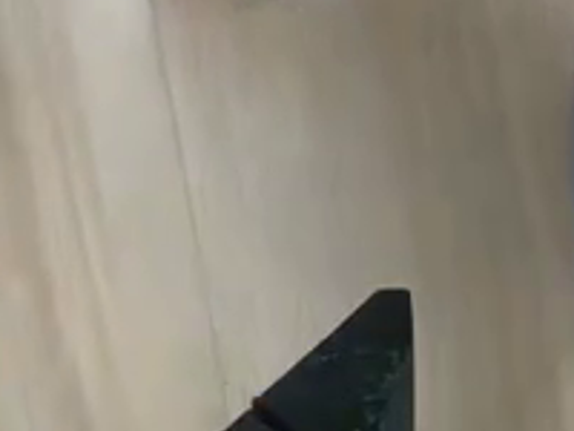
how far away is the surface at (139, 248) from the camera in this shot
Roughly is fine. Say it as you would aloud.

twenty-four centimetres

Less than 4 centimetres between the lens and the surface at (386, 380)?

nope

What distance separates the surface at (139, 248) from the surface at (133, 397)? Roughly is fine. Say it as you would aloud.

four centimetres

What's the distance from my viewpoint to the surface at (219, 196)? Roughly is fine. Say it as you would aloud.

twenty-three centimetres

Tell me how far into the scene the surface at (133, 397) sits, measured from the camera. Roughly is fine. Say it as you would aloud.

twenty-three centimetres

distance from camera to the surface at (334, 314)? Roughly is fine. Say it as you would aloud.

eighteen centimetres

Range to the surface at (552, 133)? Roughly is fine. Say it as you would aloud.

eighteen centimetres

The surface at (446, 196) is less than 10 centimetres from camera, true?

nope

